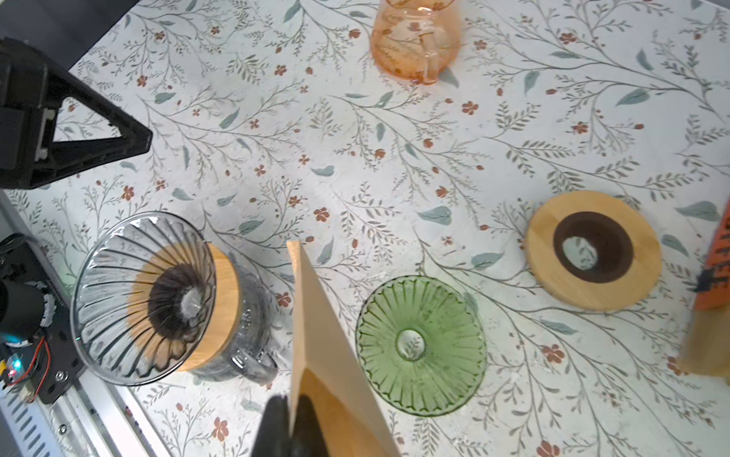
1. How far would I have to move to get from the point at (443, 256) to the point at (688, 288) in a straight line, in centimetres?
19.9 cm.
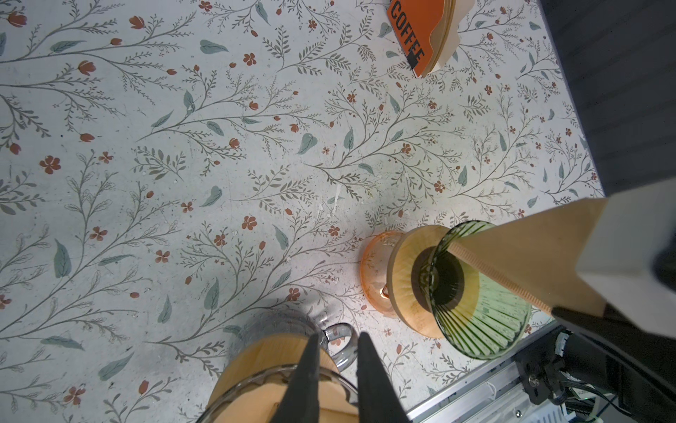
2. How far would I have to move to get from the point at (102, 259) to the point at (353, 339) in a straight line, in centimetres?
26.3 cm.
